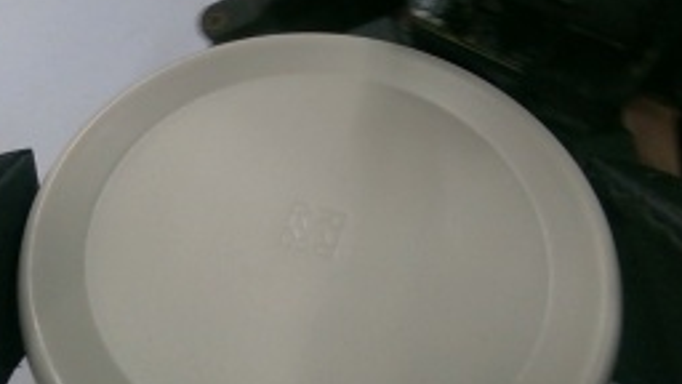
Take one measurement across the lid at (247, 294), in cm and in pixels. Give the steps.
Actual span: about 7.6 cm
Edge pixels: (22, 294), (619, 294)
Apparent span = 619 - 22 = 597 px
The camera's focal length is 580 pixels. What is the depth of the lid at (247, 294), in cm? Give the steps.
Depth = focal length * actual span / apparent span = 580 * 7.6 / 597 = 7.4 cm
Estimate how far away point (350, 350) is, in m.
0.07
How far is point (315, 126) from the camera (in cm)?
8.7
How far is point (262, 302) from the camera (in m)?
0.07
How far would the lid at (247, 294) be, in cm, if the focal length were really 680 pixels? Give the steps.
Depth = focal length * actual span / apparent span = 680 * 7.6 / 597 = 8.7 cm
